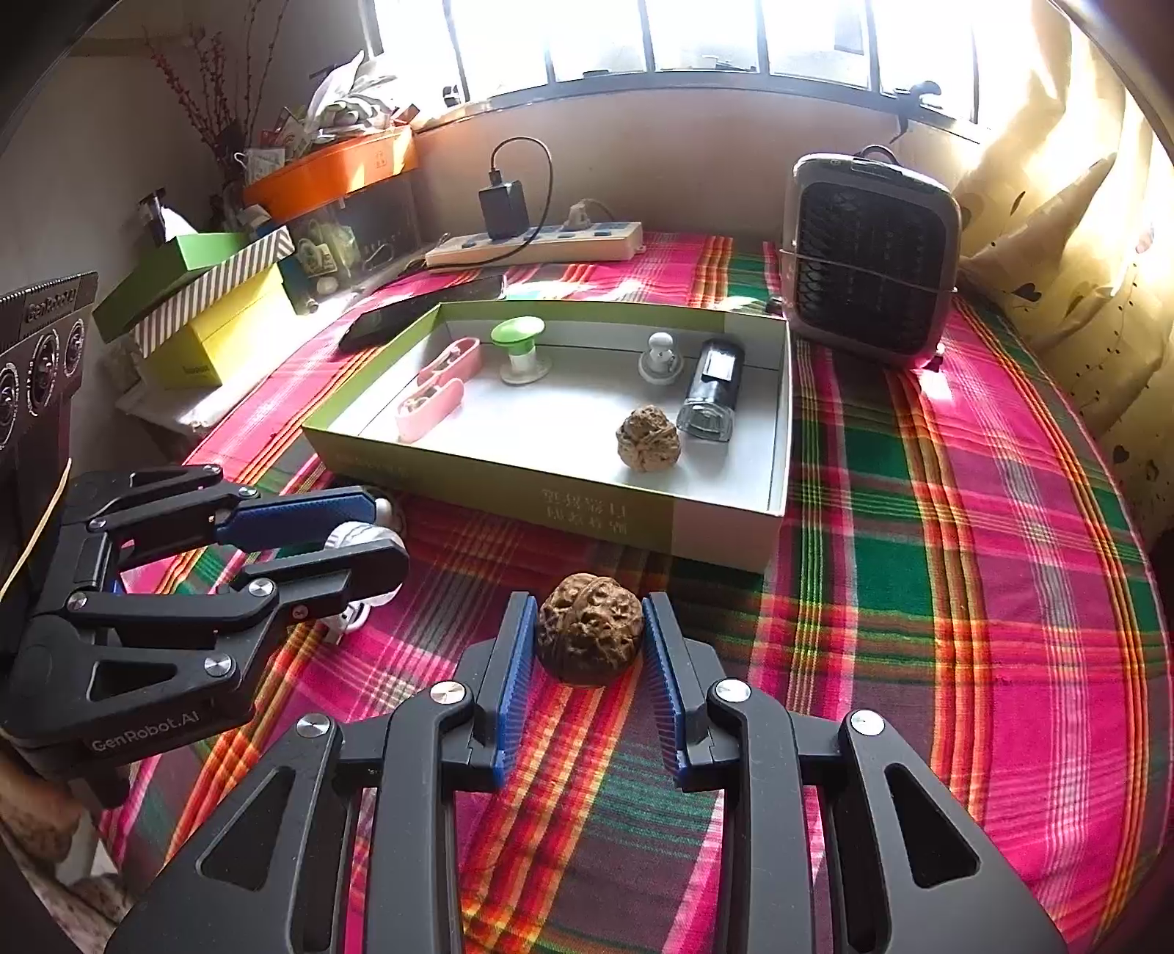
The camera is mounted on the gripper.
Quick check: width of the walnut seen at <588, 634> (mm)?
26

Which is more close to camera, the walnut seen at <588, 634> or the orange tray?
walnut

